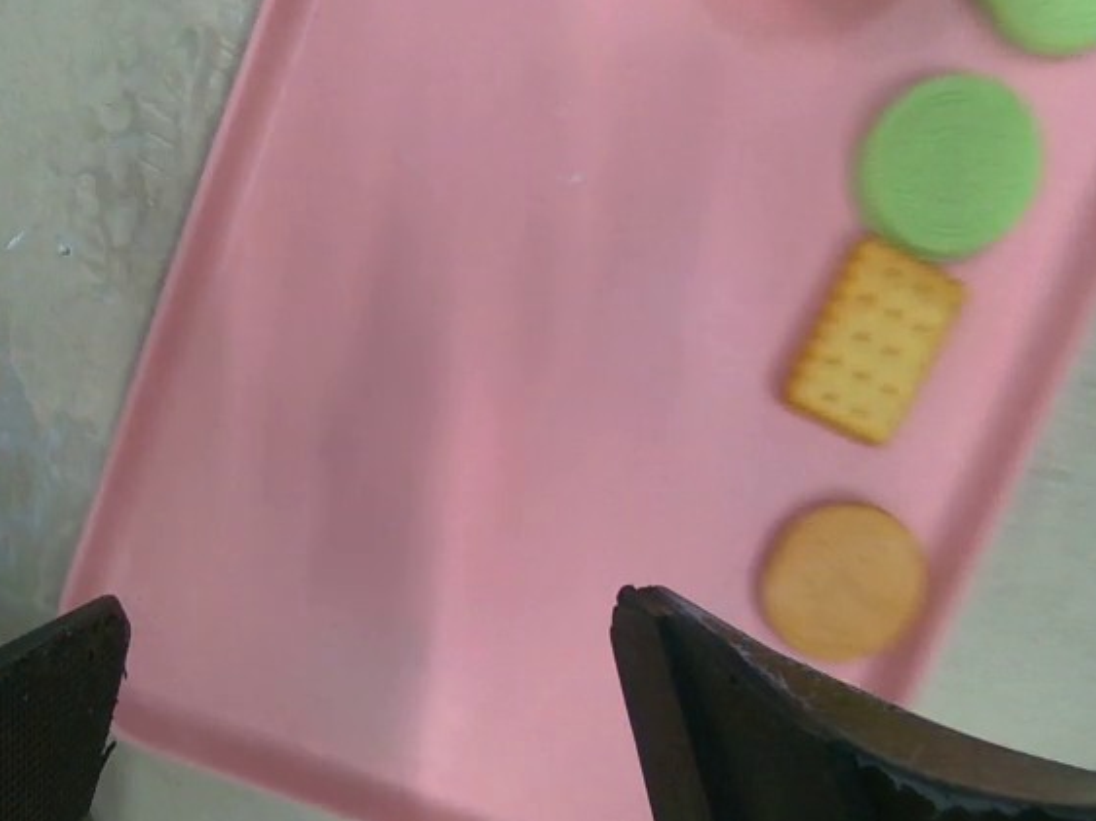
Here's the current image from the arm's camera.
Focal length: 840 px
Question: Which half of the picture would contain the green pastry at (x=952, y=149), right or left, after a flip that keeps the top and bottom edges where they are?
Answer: left

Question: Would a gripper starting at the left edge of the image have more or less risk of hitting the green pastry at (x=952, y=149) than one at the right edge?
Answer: less

